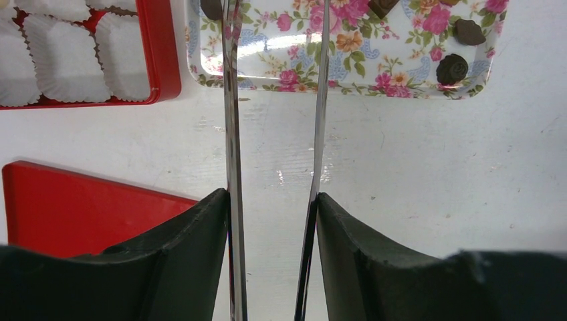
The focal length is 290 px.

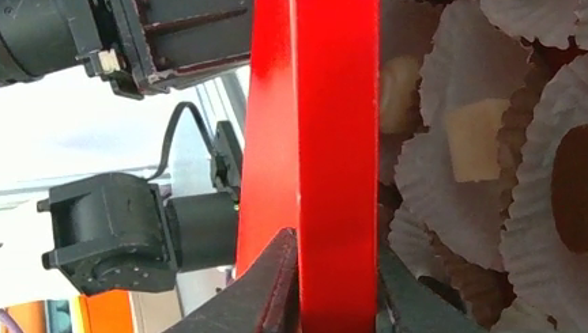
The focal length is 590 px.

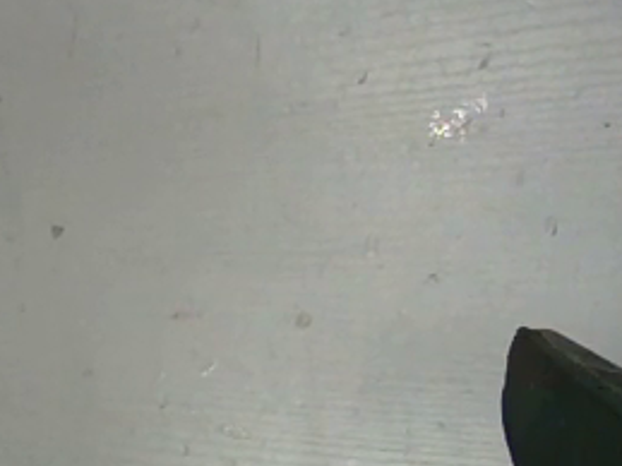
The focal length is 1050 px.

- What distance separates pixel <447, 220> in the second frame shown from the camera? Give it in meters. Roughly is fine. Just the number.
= 0.25
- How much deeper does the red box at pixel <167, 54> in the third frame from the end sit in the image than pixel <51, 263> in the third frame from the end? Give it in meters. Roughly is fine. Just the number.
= 0.23
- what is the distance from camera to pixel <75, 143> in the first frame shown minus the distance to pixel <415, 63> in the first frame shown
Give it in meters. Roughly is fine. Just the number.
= 0.04
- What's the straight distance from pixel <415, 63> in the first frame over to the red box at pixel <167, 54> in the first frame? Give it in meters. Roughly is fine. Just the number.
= 0.24
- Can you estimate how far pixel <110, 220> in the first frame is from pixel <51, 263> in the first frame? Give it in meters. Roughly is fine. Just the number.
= 0.37
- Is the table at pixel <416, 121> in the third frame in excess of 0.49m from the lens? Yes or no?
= no
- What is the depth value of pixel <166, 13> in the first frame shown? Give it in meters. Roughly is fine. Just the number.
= 0.27
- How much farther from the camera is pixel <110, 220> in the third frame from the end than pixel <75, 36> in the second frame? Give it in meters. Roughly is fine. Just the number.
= 0.10
